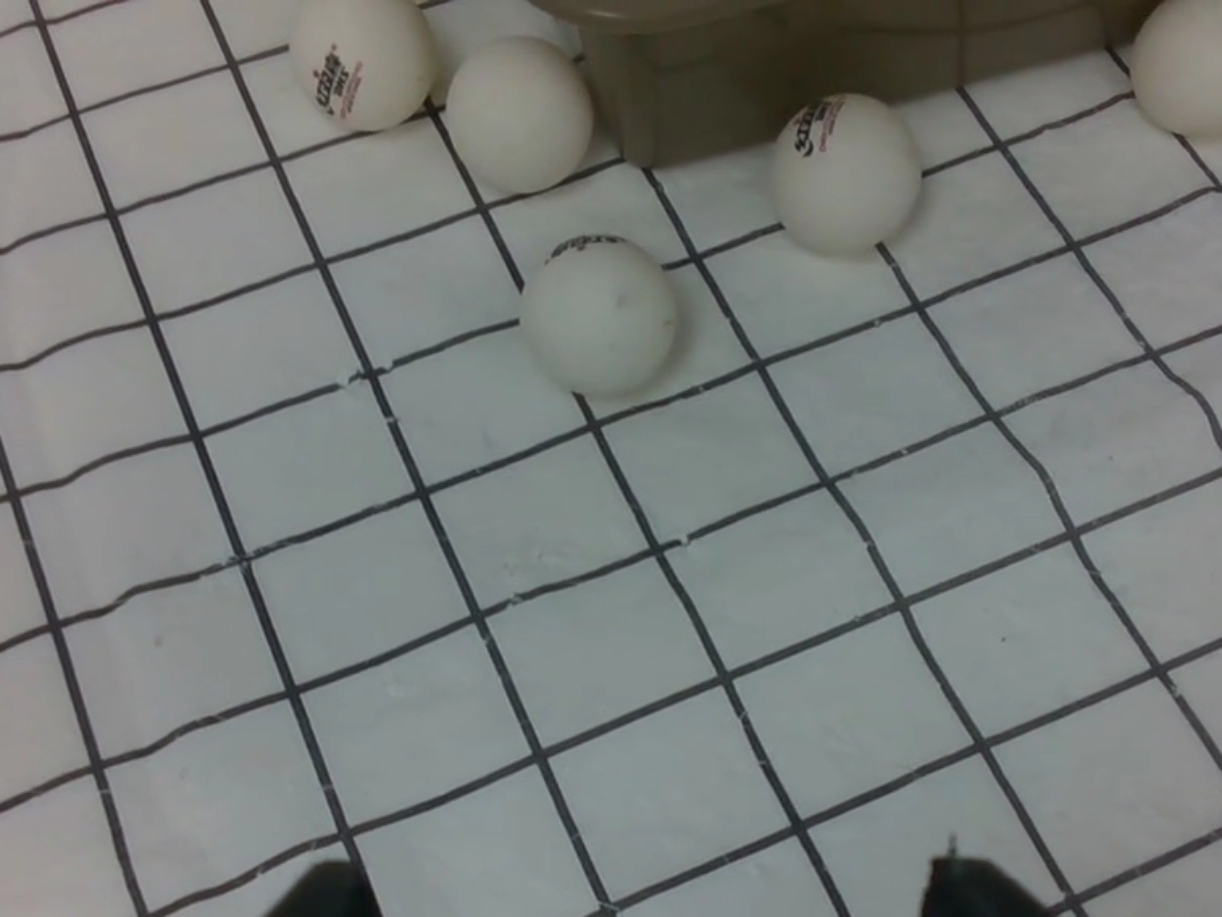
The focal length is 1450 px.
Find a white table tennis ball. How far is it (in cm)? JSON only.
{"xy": [596, 301], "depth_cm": 35.5}
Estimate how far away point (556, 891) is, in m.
0.327
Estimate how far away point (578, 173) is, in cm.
41.6
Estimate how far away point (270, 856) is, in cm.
33.1
